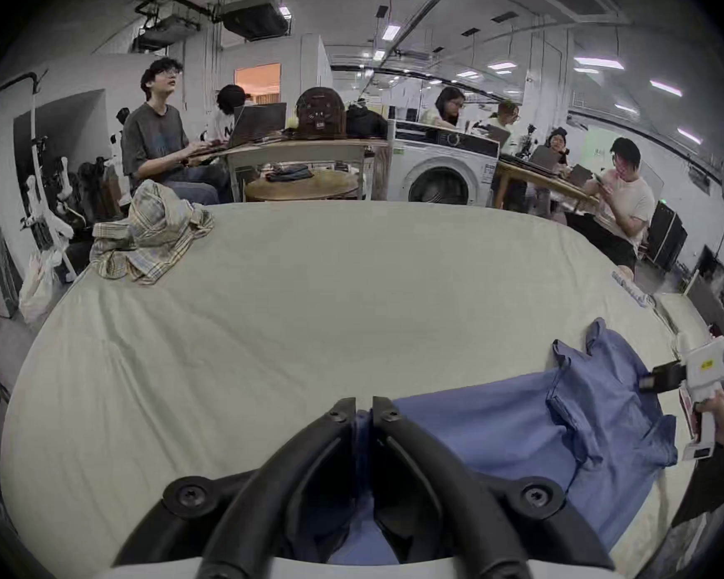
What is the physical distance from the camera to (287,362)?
0.263 m

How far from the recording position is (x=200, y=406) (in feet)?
0.658

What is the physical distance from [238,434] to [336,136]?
1.118m

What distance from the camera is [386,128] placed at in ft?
3.205

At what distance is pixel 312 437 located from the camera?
73 millimetres

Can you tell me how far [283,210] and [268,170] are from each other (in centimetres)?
121.0

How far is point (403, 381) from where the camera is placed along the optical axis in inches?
10.02

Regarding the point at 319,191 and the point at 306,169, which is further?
the point at 306,169

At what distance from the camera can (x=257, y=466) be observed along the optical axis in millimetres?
166

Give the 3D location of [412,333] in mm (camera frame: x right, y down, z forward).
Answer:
(69, 59, 311)

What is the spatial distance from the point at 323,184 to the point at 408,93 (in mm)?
6358

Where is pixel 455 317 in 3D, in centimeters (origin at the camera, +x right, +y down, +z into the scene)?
(14.2, 4.2, 34.0)

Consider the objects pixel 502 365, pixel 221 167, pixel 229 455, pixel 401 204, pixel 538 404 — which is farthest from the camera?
pixel 221 167

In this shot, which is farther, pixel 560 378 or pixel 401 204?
pixel 401 204

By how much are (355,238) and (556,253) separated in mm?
609

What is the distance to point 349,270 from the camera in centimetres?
41.5

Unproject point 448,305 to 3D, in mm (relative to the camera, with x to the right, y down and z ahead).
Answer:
(136, 25, 358)

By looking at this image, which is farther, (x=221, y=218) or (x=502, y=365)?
(x=221, y=218)

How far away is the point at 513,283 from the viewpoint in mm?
422

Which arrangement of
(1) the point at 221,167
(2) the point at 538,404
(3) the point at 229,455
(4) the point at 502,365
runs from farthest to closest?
(1) the point at 221,167 → (4) the point at 502,365 → (2) the point at 538,404 → (3) the point at 229,455

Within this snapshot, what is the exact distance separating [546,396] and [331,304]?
322 millimetres

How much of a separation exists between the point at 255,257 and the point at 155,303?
0.697 feet

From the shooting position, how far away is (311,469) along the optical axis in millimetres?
58
